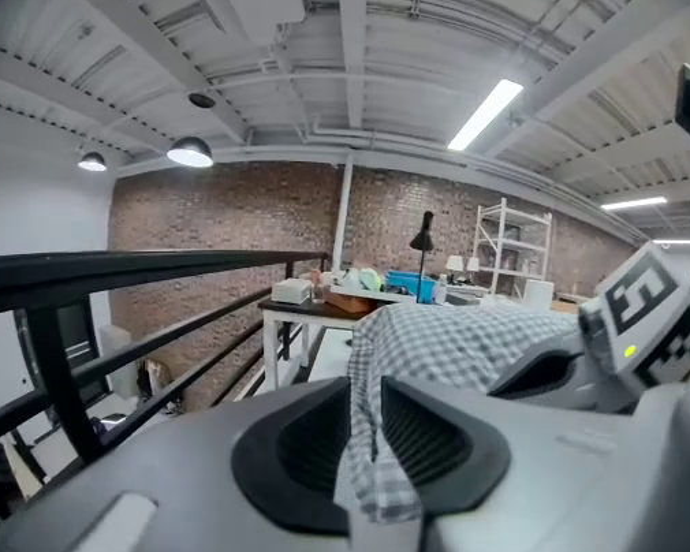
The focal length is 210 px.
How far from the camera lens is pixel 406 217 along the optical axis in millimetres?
3002

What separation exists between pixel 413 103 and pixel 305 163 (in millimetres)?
1820

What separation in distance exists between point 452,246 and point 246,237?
3329mm

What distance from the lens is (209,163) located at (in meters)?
2.051

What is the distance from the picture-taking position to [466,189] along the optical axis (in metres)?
2.870

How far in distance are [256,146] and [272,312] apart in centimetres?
314.9

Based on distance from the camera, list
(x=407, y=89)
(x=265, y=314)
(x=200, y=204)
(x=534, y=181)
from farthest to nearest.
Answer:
(x=200, y=204) > (x=534, y=181) > (x=407, y=89) > (x=265, y=314)

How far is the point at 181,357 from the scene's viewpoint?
350.4 cm

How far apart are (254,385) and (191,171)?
414.6 centimetres

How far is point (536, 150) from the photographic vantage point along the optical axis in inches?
82.68

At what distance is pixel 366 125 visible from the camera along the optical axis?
265.9cm

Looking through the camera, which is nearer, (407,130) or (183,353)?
(407,130)

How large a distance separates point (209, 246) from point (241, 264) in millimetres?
3173

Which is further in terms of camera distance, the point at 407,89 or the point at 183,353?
the point at 183,353

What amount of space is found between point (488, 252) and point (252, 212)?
391.3cm

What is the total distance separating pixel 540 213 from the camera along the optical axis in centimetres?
275.1

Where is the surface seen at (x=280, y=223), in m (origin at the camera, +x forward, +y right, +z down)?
(3.178, -1.023, -0.833)

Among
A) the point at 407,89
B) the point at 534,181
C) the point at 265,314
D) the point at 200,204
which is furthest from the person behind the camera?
the point at 200,204

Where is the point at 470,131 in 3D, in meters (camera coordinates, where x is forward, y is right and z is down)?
(1.596, 1.224, -1.450)

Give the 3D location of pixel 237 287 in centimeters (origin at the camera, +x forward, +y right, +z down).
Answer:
(333.6, -183.9, 19.5)

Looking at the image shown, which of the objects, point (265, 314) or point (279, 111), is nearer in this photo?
point (265, 314)

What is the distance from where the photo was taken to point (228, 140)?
310.7cm

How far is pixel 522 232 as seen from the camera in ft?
9.268
